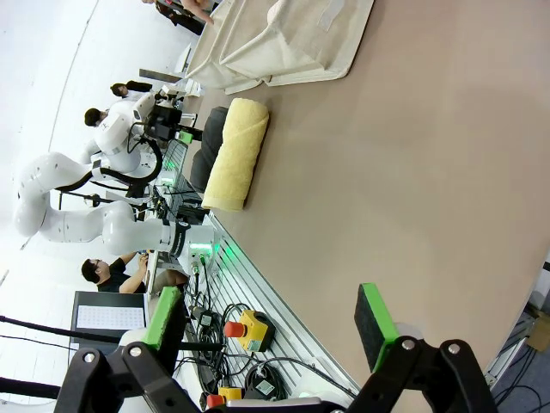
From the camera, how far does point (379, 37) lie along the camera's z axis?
1.164ft

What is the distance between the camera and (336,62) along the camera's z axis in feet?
1.308

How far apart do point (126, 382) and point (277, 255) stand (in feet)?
1.266

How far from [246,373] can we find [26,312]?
4.087 metres

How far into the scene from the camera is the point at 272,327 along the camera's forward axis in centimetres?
69.4

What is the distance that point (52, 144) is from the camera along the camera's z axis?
4.234 m

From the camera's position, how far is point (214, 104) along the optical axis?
99.1 centimetres

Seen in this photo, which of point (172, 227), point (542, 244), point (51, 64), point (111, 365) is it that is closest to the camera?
point (111, 365)

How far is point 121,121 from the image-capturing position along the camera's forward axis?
2.336 feet

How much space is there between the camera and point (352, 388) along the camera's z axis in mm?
448

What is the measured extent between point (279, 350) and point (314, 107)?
51.3cm

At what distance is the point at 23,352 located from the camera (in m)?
2.533

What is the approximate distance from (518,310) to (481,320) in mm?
32

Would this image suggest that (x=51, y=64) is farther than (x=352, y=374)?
Yes

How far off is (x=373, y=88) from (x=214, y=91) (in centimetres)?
80.2

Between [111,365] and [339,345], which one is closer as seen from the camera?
[111,365]

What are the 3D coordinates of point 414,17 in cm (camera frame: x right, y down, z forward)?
(17.0, -23.8, 30.4)

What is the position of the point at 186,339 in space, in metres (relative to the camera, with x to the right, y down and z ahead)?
(-0.355, 0.500, 1.126)

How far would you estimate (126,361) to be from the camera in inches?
3.30

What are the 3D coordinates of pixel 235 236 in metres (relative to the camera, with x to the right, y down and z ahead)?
(-0.079, 0.047, 0.609)

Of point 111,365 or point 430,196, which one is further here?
point 430,196

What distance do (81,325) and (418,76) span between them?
1.378 meters

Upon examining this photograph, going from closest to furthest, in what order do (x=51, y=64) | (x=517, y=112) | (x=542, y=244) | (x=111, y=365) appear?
(x=111, y=365)
(x=542, y=244)
(x=517, y=112)
(x=51, y=64)
